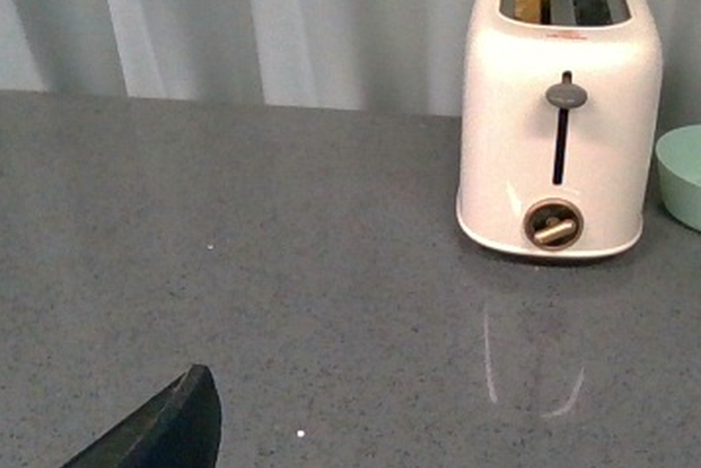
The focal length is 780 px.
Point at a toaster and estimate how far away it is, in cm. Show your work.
Pixel: (560, 91)
Edges: (462, 104), (655, 117)
Size in pixels = sqrt((655 - 462)^2 + (117 - 104)^2) = 193 px
True size ≈ 12.5 cm
Distance = focal length * true size / size in pixels = 780 * 12.5 / 193 = 50.5 cm
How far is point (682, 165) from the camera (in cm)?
66.4
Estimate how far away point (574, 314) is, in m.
0.51
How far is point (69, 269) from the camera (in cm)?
55.2
